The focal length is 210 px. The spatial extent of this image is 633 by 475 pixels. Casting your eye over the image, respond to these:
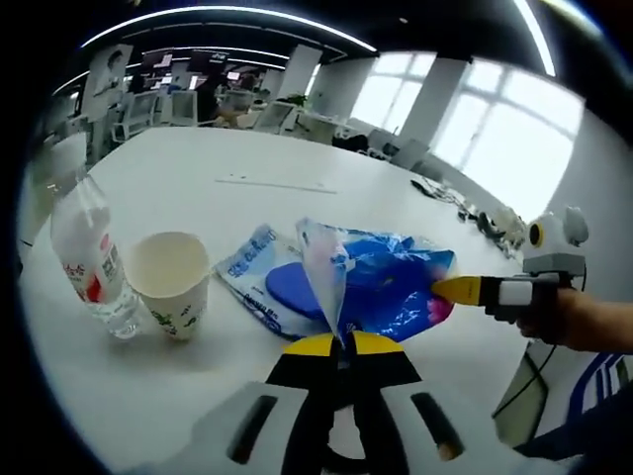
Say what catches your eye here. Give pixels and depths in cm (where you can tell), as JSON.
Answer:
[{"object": "clear plastic bottle", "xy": [91, 259]}, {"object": "flat white-and-blue printed packet", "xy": [259, 282], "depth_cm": 22.5}, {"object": "blue plastic bag", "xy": [381, 282], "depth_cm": 14.7}]

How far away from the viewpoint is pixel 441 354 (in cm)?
23.4

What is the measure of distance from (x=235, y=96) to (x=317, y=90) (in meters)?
3.824

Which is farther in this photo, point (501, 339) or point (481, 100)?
point (481, 100)

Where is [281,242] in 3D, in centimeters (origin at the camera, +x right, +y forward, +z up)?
(-7.7, 28.3, 0.3)

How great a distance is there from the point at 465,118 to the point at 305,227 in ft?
9.399

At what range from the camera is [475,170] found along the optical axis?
1.932 meters

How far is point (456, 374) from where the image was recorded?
211 millimetres

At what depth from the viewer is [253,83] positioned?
4.092 meters

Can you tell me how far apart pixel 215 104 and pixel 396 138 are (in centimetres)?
258.1

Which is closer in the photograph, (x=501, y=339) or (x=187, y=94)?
(x=501, y=339)

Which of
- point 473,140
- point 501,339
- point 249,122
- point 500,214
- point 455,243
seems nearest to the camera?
point 501,339

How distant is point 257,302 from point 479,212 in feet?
4.715

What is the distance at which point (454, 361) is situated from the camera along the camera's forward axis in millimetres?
229

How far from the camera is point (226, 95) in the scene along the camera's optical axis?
2.016 m

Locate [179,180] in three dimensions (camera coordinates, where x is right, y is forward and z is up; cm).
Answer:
(-33.2, 33.3, 13.5)

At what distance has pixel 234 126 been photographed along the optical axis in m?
1.626

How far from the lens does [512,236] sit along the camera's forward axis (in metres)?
1.034
